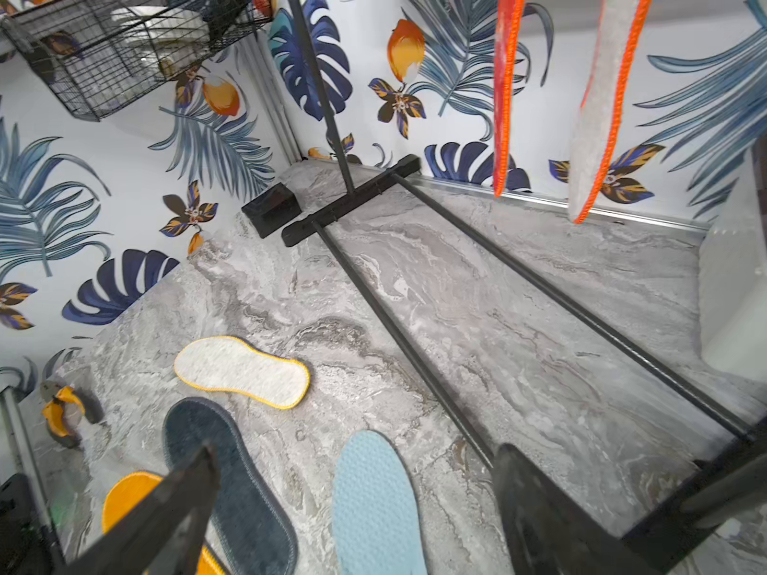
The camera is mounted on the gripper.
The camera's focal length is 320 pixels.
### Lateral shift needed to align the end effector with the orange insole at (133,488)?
10.6 inches to the left, roughly.

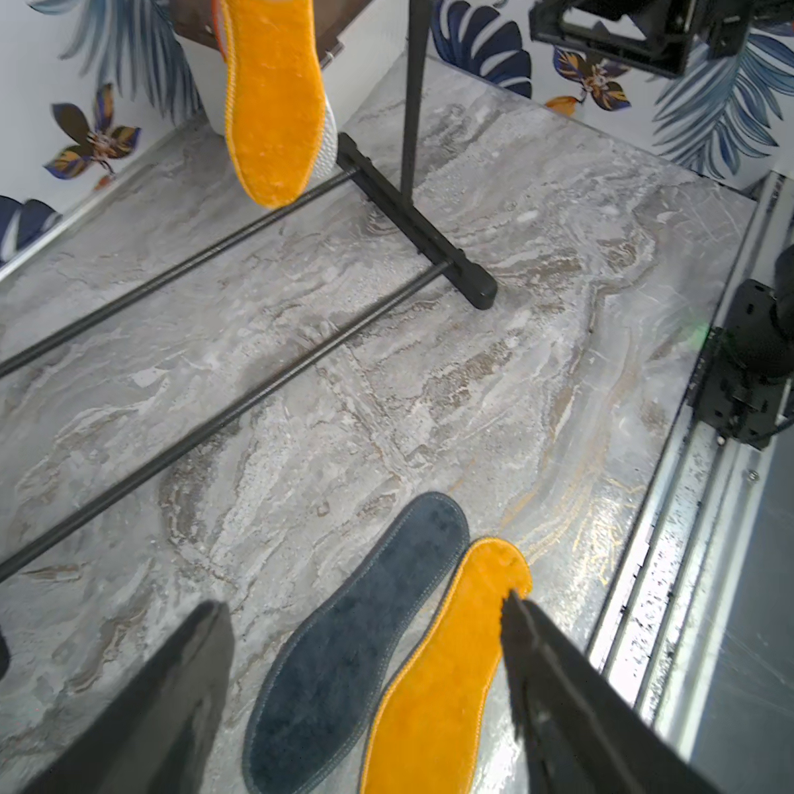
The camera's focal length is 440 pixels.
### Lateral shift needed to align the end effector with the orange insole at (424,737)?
1.7 inches to the right, roughly.

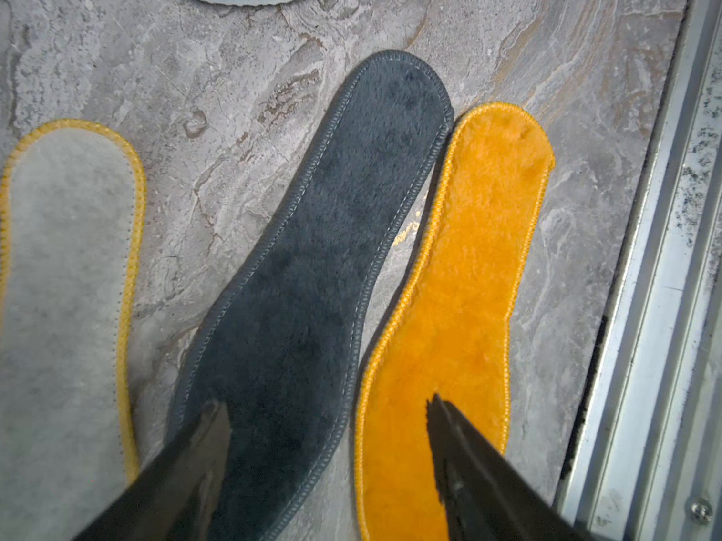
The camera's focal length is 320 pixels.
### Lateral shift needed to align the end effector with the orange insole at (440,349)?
2.2 inches to the right, roughly.

